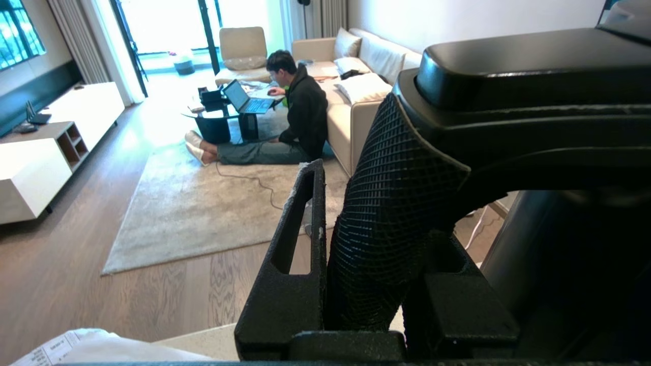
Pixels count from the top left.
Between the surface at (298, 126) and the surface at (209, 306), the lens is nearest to the surface at (209, 306).
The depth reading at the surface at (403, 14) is 2.72 m.
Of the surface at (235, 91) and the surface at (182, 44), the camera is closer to the surface at (235, 91).
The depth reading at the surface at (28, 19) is 2.94 m.
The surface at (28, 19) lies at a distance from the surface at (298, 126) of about 2.70 m.
